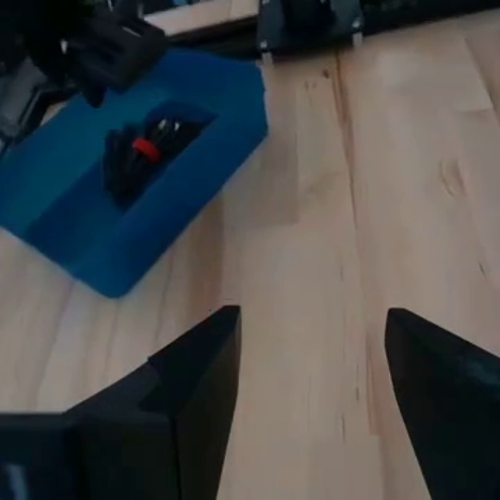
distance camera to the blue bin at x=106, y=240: 34.4 centimeters
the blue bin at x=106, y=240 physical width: 26.3 centimeters
